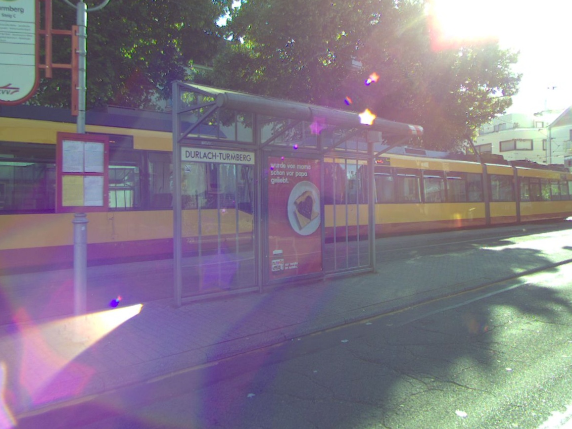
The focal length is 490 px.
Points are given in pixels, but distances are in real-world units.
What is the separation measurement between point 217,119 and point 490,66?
24324mm

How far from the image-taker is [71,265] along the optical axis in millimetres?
10621

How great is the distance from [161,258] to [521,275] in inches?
297

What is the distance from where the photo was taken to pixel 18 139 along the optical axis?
8.78 m

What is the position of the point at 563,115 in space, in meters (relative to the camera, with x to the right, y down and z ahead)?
(35.73, -12.46, 66.36)

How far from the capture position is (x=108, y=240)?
10.1 meters

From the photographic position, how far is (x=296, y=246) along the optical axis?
7470 mm

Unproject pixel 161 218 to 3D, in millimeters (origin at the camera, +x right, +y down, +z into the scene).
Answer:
(-2838, 94, 10931)

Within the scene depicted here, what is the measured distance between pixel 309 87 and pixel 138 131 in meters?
13.9

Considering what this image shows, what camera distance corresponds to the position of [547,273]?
9.60 m

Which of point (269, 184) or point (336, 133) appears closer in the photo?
point (269, 184)

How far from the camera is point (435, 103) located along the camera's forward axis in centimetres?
2816

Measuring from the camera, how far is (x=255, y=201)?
7.02 metres

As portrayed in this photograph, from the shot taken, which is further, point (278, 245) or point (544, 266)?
point (544, 266)

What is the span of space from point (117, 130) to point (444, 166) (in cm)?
1402

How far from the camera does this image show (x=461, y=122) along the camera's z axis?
29211 millimetres

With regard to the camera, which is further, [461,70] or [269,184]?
[461,70]

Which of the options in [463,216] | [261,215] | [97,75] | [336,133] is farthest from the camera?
[463,216]

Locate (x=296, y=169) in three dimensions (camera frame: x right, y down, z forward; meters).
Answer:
(0.15, -0.66, 7.45)

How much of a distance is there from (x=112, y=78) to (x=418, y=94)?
1714 centimetres

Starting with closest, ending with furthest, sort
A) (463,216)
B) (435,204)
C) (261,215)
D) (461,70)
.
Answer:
(261,215), (435,204), (463,216), (461,70)

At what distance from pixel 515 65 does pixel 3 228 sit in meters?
27.9

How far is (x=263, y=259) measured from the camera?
276 inches
